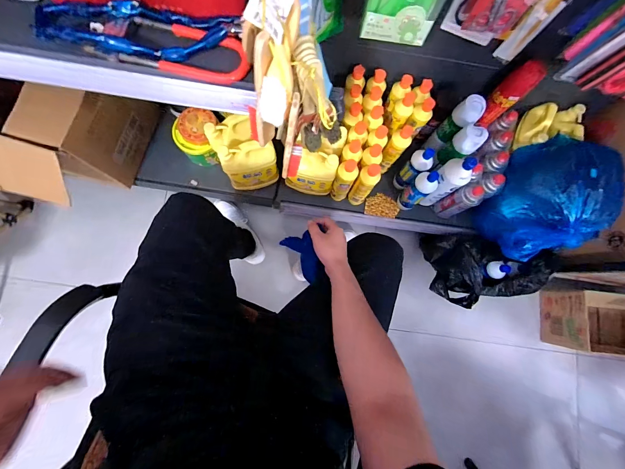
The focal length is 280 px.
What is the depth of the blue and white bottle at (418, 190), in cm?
83.6
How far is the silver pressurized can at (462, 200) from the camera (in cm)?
84.4
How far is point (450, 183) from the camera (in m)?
0.773
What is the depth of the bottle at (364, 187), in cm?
81.9
